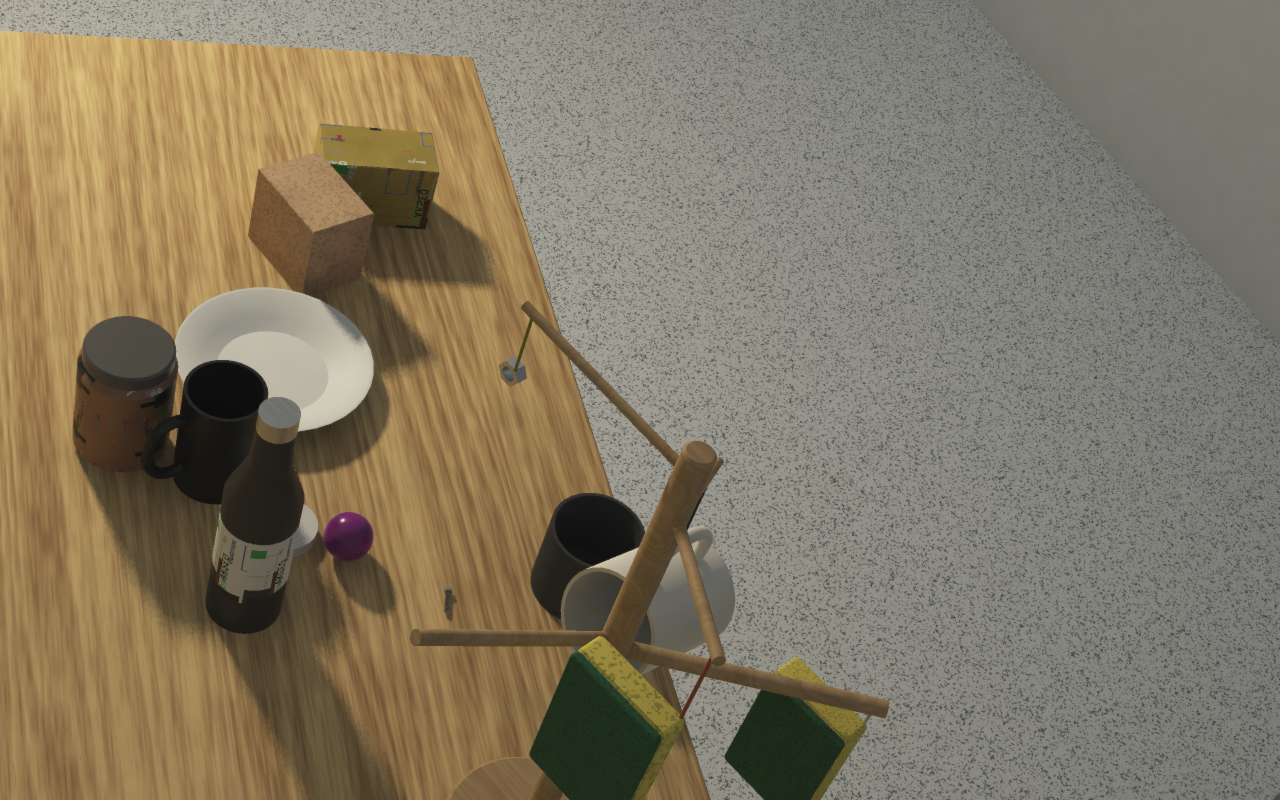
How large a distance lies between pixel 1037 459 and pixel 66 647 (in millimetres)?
2171

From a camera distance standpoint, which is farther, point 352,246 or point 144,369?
point 352,246

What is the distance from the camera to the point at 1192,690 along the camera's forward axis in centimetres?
292.3

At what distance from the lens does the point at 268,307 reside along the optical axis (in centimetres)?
164.0

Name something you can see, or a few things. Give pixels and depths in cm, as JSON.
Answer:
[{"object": "box", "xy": [384, 170], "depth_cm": 172.1}, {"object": "nut", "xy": [510, 374], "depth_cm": 114.6}]

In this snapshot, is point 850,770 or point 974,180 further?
point 974,180

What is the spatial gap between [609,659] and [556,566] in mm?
428

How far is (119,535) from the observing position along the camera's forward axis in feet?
4.738

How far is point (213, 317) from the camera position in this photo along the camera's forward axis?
1.610 meters

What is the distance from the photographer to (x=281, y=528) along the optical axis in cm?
132.7

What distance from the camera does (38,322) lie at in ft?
5.158

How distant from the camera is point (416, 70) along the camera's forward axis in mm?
1961

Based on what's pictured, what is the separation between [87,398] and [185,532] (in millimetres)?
135

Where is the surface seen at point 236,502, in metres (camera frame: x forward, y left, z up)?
(1.313, 0.296, -0.075)

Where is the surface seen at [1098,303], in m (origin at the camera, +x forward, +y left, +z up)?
(3.565, -0.915, 0.192)

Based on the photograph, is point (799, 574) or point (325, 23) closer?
point (799, 574)

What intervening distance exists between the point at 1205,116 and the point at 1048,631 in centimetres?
133.6

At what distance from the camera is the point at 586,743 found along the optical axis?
107.0cm
